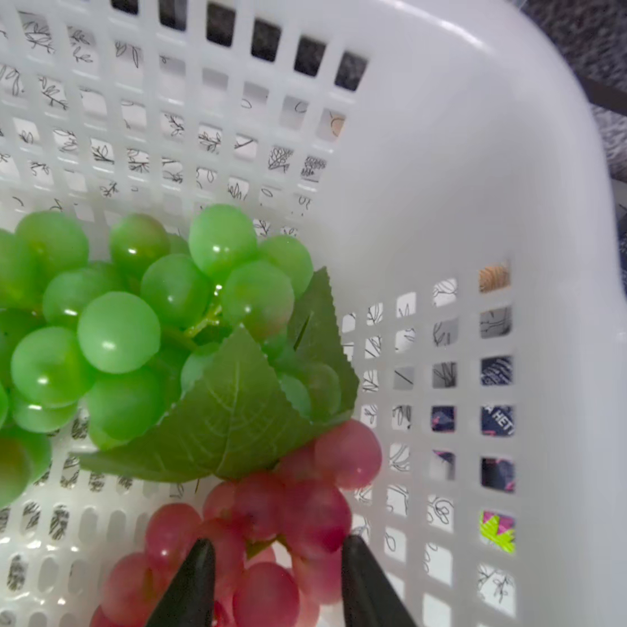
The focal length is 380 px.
[request] i need the depth for the green leaf at (232, 425)
Use centimetres.
[reply] 9.1
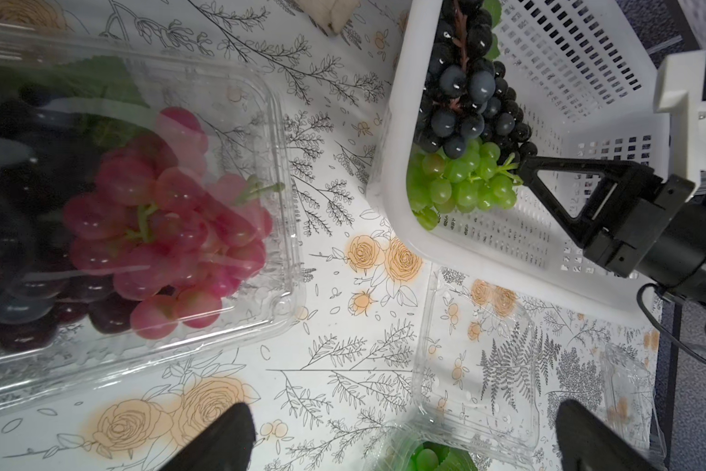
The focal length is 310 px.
[request] i need the depth for the white perforated plastic basket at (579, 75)
Use centimetres.
[reply] 34.6
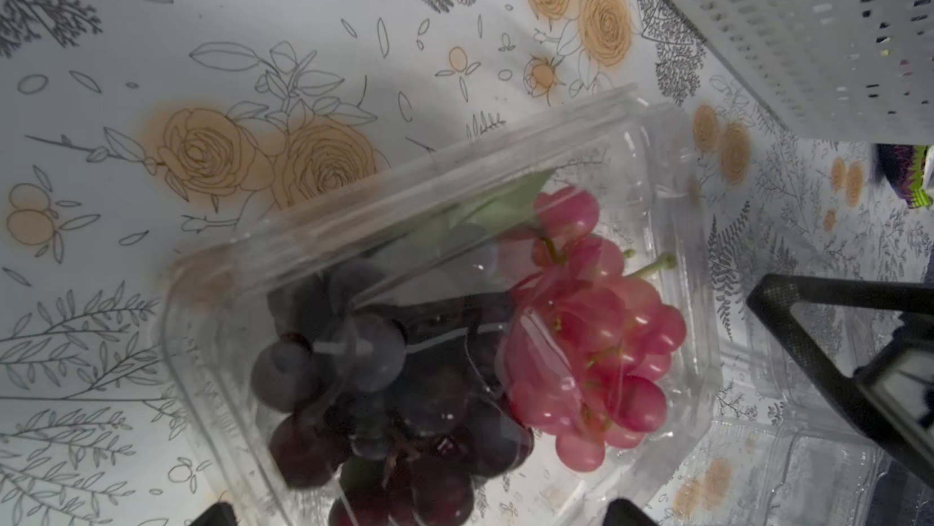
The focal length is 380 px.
[request] i need the depth for the white perforated plastic basket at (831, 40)
Use centimetres.
[reply] 18.9
